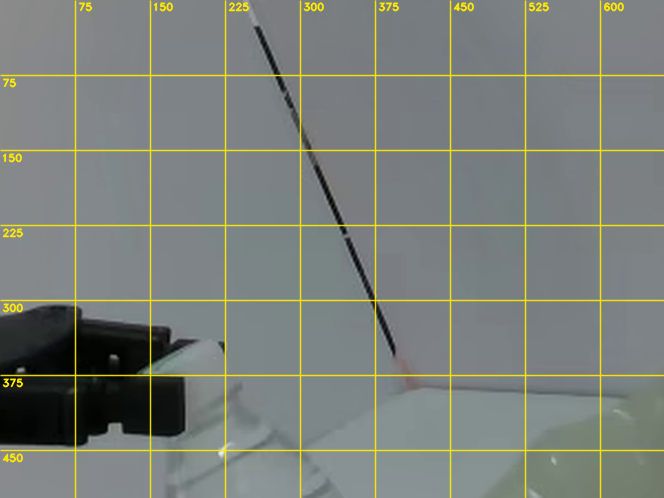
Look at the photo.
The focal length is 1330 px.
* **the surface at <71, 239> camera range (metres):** 0.90
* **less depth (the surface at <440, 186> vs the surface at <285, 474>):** surface at <285, 474>
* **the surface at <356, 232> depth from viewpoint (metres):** 0.97
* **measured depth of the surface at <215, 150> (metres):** 0.95
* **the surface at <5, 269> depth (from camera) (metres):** 0.88
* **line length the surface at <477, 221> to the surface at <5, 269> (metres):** 0.30
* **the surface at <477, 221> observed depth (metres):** 0.84
